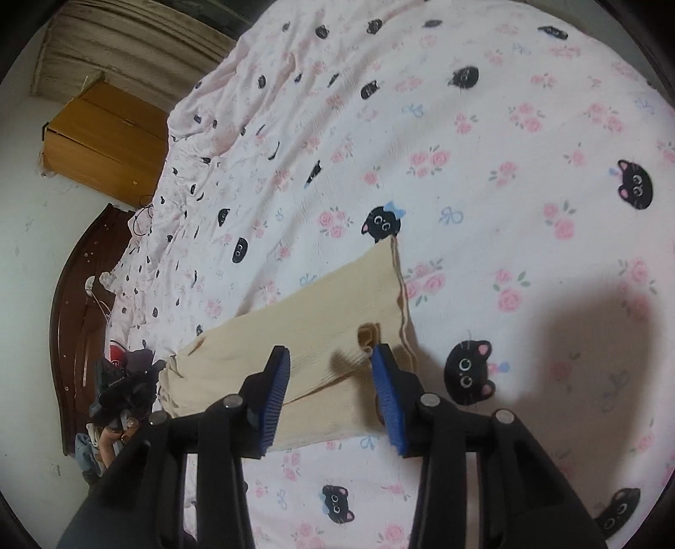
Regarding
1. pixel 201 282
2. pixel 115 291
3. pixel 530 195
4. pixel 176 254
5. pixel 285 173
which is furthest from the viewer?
pixel 115 291

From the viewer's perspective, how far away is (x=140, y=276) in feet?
3.002

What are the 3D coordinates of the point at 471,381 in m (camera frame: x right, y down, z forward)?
(0.068, 0.047, 0.107)

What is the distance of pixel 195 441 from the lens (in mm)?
64

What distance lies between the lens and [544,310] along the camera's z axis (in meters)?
0.090

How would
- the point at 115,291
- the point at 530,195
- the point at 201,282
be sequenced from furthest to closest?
the point at 115,291 → the point at 201,282 → the point at 530,195

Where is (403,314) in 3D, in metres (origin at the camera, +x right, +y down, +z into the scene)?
(0.041, 0.018, 0.143)

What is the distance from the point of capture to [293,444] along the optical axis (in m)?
0.169

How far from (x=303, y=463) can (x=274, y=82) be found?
1.989ft

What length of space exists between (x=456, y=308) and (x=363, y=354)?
0.202 ft

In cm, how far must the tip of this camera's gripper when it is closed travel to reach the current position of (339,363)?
3.7

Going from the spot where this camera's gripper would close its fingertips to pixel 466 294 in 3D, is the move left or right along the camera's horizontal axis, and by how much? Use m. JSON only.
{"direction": "right", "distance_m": 0.069}

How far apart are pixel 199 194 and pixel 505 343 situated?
29.81 inches

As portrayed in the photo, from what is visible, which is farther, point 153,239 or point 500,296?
point 153,239

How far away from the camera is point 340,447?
0.144m

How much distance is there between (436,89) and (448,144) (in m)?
0.070

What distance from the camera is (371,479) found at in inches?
4.81

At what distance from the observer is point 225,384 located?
24.6 cm

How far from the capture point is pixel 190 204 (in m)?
0.671

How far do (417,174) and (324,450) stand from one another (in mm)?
201

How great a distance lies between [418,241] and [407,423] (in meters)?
0.109

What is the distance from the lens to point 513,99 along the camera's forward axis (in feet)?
0.377

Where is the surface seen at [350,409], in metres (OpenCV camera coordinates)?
(0.012, 0.078, 0.148)

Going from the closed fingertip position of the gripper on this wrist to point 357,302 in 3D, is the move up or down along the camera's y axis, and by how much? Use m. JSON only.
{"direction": "up", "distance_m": 0.025}

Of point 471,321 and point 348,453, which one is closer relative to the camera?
point 471,321

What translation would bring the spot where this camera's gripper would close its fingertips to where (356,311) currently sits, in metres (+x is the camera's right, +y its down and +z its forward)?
(0.015, -0.019, 0.036)

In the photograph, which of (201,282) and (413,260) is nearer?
(413,260)
